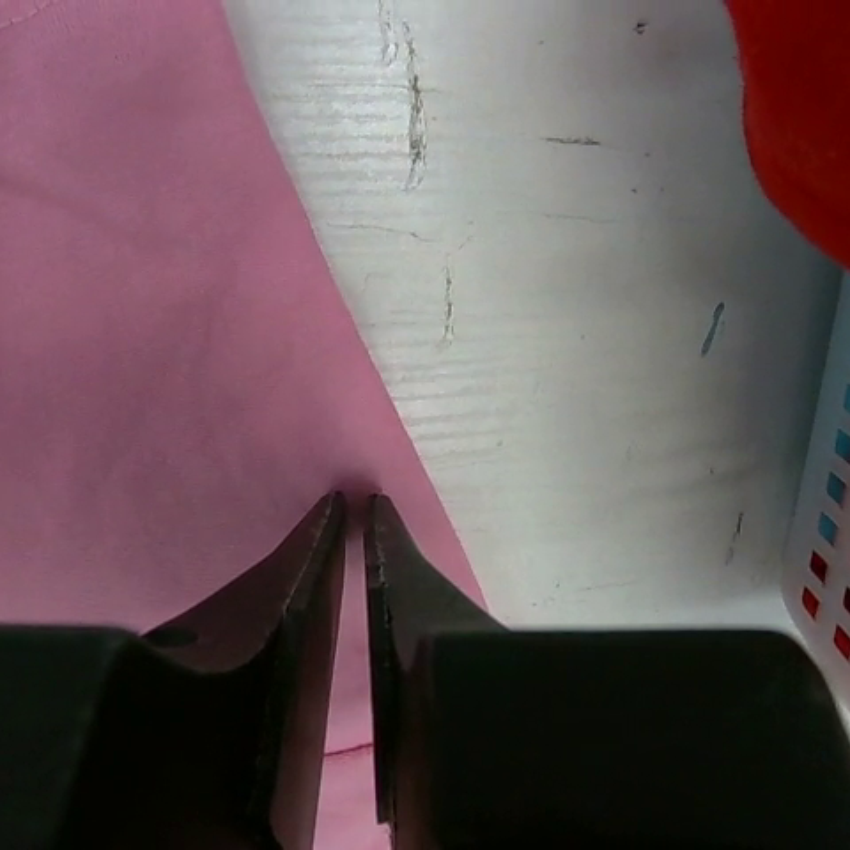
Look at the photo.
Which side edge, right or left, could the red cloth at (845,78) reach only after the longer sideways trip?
left
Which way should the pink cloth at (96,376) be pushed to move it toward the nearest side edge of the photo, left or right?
left
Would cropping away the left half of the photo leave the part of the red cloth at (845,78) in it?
yes
